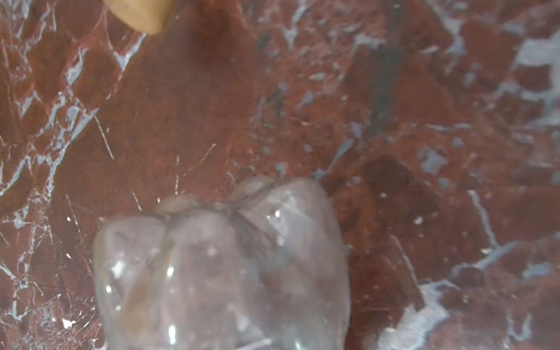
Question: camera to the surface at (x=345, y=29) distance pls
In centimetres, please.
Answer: 12.8 cm

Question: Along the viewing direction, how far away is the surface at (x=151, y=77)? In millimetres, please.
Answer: 146 mm

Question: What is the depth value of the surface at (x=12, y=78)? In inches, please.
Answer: 6.5 in

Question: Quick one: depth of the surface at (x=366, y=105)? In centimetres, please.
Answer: 12.6 cm

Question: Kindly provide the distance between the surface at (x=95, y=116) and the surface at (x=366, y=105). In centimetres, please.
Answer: 12.3 cm

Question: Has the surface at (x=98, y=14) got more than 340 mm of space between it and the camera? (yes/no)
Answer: no

